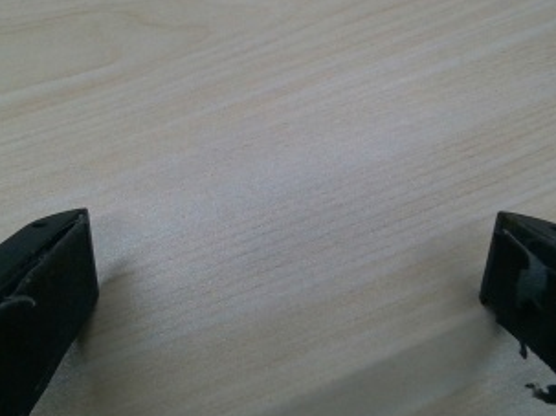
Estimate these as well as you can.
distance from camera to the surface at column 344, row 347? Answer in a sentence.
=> The surface at column 344, row 347 appears at a camera distance of 9.4 centimeters.
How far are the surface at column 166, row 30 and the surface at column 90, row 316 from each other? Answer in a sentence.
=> The surface at column 166, row 30 and the surface at column 90, row 316 sit about 9.7 centimeters from each other.
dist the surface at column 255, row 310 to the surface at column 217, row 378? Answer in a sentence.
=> From the surface at column 255, row 310 to the surface at column 217, row 378 it is 1.8 centimeters.
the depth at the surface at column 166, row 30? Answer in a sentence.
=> The surface at column 166, row 30 has a depth from the camera of 13.5 centimeters.
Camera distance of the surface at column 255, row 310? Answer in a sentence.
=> The distance from the camera to the surface at column 255, row 310 comes out to 9.7 centimeters.
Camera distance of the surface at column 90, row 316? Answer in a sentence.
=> The surface at column 90, row 316 is at a depth of 9.4 centimeters.
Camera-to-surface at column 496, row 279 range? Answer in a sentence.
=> The range from the camera to the surface at column 496, row 279 is 8.5 centimeters.
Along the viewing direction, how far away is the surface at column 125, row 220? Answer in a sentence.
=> By my estimate, the surface at column 125, row 220 is 10.5 centimeters from the camera.
